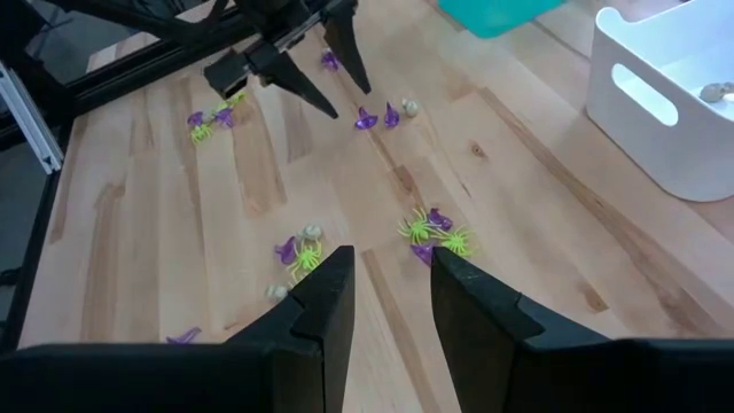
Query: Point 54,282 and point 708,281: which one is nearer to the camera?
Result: point 708,281
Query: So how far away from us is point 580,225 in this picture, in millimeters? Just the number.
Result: 261
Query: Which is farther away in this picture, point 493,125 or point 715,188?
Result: point 493,125
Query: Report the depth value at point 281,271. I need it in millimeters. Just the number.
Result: 303
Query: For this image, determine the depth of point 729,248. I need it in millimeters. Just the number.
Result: 229
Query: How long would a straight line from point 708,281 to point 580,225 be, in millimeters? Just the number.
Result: 74
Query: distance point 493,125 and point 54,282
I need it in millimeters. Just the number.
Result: 448
